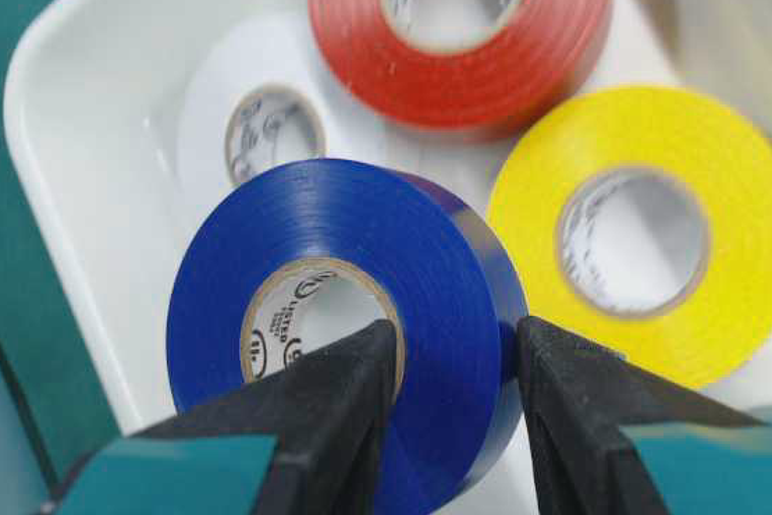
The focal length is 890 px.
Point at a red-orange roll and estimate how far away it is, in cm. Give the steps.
Location: (494, 86)
Opposite edges: (327, 59), (596, 59)
Size in the image = 596 − 327 = 269 px
Real size ≈ 6.5 cm
Depth = focal length × real size ÷ size in the image = 890 × 6.5 ÷ 269 = 21.5 cm
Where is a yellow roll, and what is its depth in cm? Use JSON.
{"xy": [671, 131], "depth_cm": 19.7}
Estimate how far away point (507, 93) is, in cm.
20.3
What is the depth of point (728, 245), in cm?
19.4
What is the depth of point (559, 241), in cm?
21.0
